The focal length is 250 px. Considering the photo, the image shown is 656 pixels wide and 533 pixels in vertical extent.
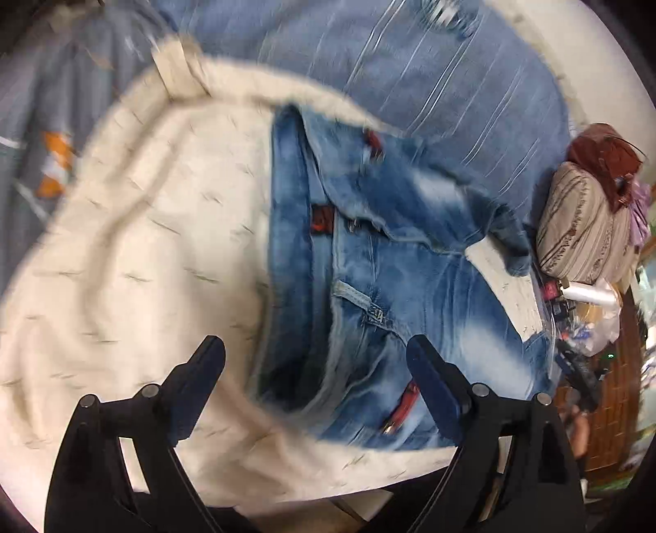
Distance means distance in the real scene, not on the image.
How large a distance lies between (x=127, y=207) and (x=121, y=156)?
6.7 centimetres

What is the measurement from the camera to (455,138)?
414mm

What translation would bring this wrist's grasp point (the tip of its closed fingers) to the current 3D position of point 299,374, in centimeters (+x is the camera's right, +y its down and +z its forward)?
(-1.2, 3.9, 3.6)

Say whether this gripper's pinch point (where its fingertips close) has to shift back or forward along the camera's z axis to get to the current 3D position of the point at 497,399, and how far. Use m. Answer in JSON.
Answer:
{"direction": "back", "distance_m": 0.072}

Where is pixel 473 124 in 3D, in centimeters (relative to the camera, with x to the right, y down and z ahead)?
(32.7, -30.1, 38.5)

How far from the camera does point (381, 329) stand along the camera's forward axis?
19.7 centimetres

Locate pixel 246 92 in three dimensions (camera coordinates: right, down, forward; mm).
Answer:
(-100, -252, 286)

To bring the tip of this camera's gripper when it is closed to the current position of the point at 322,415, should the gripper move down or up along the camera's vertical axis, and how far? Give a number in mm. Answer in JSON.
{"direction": "down", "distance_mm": 70}

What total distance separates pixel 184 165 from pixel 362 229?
0.624 ft

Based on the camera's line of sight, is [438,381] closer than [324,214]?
Yes

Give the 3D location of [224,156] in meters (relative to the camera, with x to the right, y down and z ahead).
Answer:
(-0.095, -0.116, 0.231)

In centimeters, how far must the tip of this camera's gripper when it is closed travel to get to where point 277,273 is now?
8.0

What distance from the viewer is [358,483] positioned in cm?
16.9

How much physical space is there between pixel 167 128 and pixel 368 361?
0.315m

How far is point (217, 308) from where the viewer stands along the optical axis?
0.554 feet

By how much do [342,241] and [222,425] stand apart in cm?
18.4

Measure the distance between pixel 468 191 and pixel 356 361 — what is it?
364 millimetres

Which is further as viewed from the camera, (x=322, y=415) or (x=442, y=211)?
(x=442, y=211)

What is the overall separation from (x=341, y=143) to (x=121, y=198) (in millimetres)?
251

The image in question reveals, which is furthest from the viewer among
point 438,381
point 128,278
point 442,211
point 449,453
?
point 442,211

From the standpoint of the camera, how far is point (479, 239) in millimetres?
350

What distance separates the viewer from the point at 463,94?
34.4cm

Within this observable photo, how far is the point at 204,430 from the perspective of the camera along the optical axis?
0.133 meters

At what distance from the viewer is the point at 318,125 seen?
277 millimetres

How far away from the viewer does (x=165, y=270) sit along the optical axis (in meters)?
0.163

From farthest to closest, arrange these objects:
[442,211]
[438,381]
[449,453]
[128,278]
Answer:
1. [442,211]
2. [449,453]
3. [128,278]
4. [438,381]
